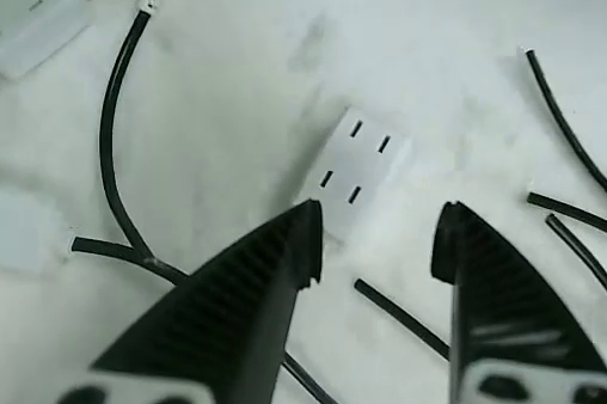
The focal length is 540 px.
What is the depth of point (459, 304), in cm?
10.0
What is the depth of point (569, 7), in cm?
24.2
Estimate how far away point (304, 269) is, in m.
0.126
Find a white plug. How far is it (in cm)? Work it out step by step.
Pixel: (363, 152)
Edge pixels: (320, 154), (378, 192)
Apparent size = √((378 − 320)² + (192 − 154)²) = 69 px
Real size ≈ 2.8 cm
Distance = focal length × real size ÷ apparent size = 540 × 2.8 ÷ 69 = 21.9 cm
